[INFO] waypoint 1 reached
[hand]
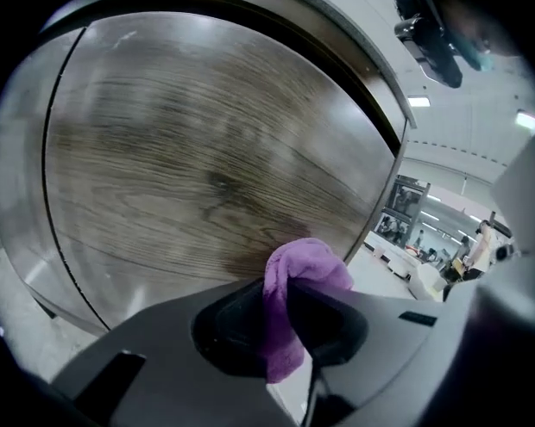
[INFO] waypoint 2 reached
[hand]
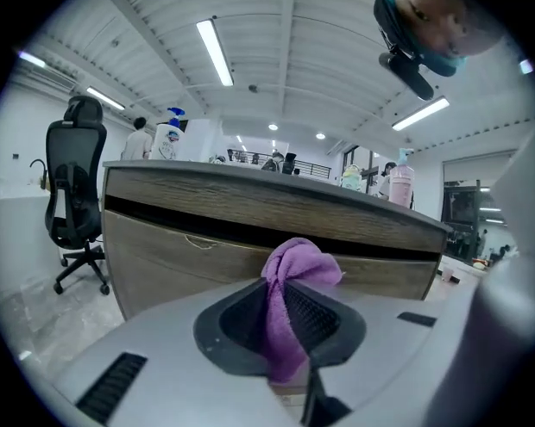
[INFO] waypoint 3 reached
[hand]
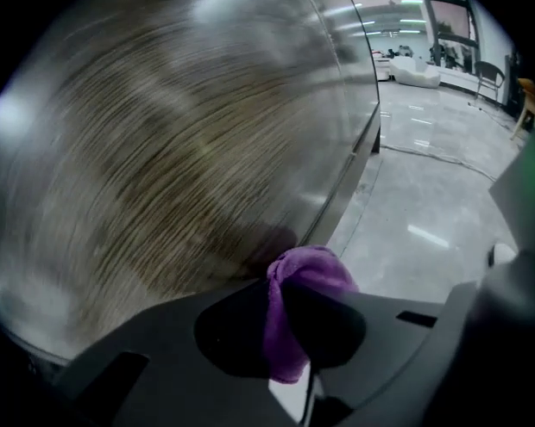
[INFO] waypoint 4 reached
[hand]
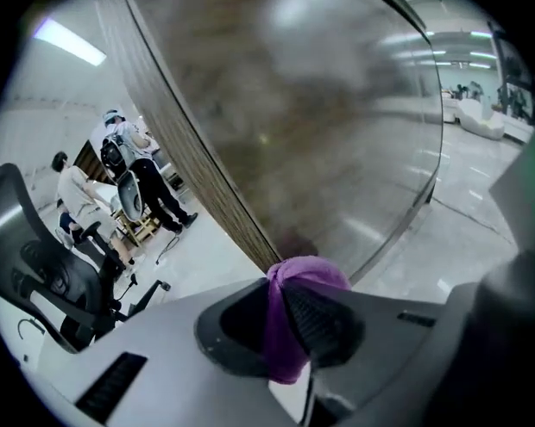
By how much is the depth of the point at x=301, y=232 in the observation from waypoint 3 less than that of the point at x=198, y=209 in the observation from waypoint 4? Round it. 156 cm.
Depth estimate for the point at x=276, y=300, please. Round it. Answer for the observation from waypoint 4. 10 cm.
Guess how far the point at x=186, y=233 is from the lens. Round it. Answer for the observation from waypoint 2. 16 cm.
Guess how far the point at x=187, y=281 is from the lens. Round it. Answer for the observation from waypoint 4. 70 cm.
